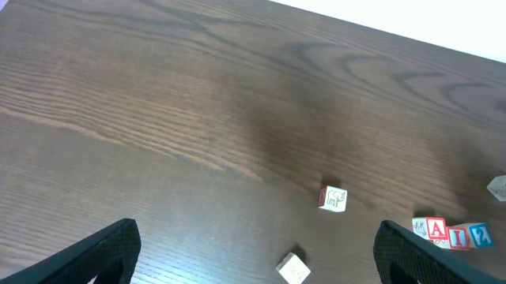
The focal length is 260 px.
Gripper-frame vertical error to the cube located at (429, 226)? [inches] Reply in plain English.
The TCP, moving up or down in the gripper's own frame to center on the cube located at (429, 226), needs to go 7.6 inches down.

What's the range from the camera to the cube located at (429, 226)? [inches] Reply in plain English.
Roughly 14.2 inches.

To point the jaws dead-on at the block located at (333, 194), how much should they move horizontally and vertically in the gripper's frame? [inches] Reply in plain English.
It's 4.4 inches to the right and 6.1 inches down.

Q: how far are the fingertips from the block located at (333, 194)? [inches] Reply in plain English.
It's 11.6 inches.

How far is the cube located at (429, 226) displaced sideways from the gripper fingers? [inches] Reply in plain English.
9.8 inches to the right.

